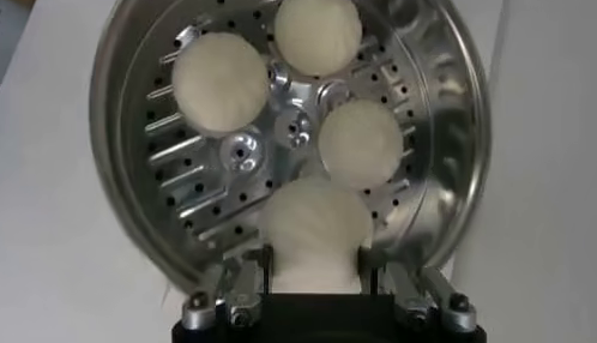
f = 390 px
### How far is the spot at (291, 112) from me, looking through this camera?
13.9 inches from the camera.

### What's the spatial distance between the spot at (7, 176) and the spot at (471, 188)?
Looks like 17.9 inches.

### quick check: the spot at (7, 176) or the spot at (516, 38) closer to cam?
The spot at (7, 176), it seems.

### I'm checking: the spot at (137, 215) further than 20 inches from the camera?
no

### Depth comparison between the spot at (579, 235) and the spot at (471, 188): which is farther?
The spot at (579, 235) lies farther out.

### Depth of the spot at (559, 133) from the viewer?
It's about 24.5 inches away.

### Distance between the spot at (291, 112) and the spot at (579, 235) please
I'd say 21.3 inches.

